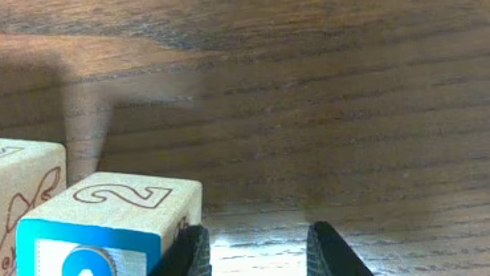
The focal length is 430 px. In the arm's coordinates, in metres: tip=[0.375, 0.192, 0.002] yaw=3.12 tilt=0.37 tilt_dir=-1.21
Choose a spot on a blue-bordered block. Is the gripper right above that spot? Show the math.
Blue-bordered block: pixel (96, 235)
Where the gripper would land: (259, 233)
Gap right in the picture ≈ -0.026 m
Gap up in the picture ≈ 0.011 m
Picture right, in the arm's axes = (cos(yaw), sin(yaw)) = (cos(3.12), sin(3.12)) = (-1.000, 0.022)
Picture up, in the arm's axes = (-sin(yaw), cos(yaw)) = (-0.022, -1.000)
Move = gap right × picture right + gap up × picture up = -0.026 × (-1.000, 0.022) + 0.011 × (-0.022, -1.000) = (0.026, -0.012) m
Goal = tip + move = (0.375, 0.192) + (0.026, -0.012) = (0.401, 0.180) m
Distance to move = √(0.026² + (-0.012)²) = 0.029 m
Lined up (within 0.02 m)? 0.029 ≥ 0.02, so no
